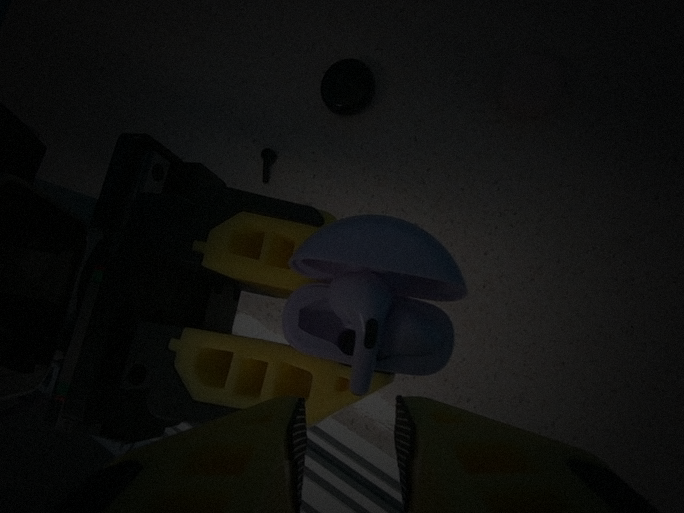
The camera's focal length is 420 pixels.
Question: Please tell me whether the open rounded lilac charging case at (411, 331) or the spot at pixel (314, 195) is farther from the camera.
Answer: The spot at pixel (314, 195) sits farther back.

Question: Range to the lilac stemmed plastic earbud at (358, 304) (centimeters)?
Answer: Looks like 10.4 centimetres.

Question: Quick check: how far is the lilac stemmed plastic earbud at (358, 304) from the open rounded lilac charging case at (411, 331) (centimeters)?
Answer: It's about 1.7 centimetres.

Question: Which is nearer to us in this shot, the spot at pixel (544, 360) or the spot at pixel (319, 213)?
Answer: The spot at pixel (319, 213) is nearer.

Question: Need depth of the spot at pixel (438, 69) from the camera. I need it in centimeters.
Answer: I'd estimate 36.0 centimetres.

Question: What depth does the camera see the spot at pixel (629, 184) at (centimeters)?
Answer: 31.8 centimetres from the camera.

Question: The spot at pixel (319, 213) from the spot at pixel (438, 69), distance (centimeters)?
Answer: Roughly 28.9 centimetres in a straight line.

